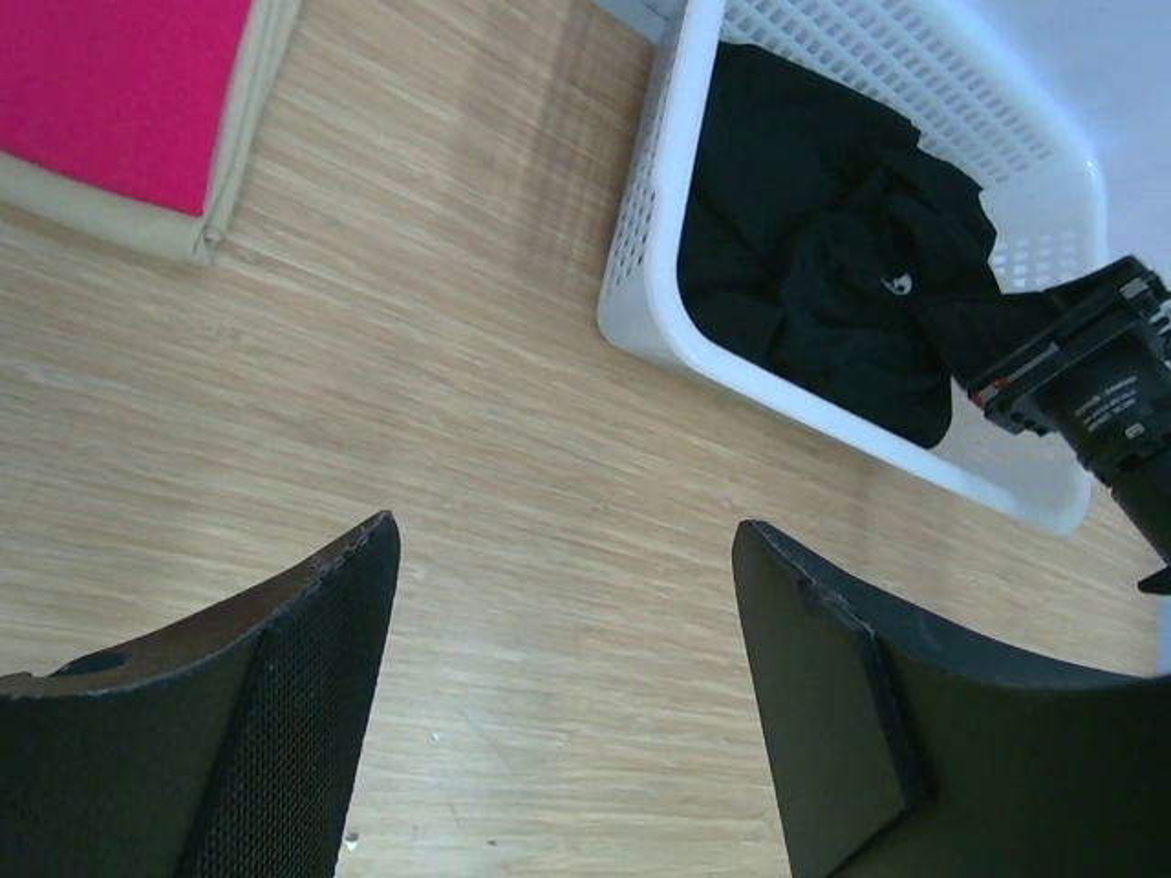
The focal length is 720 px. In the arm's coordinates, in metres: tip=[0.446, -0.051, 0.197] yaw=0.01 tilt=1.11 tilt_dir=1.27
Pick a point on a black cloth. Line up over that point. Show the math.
Black cloth: at (827, 227)
Going straight down, the gripper lands at: (348, 538)
Offset right in the image ≈ 0.250 m
Offset up in the image ≈ 0.179 m
Image right, in the arm's axes = (cos(yaw), sin(yaw)) = (cos(0.01), sin(0.01)) = (1.000, 0.010)
Image up, in the arm's axes = (-sin(yaw), cos(yaw)) = (-0.010, 1.000)
Move = offset right × image right + offset up × image up = 0.250 × (1.000, 0.010) + 0.179 × (-0.010, 1.000) = (0.248, 0.181) m
Target = tip + move = (0.446, -0.051) + (0.248, 0.181) = (0.694, 0.130) m
Length of the move = √(0.248² + 0.181²) = 0.307 m
Already lined up (within 0.02 m)? 0.307 ≥ 0.02, so no
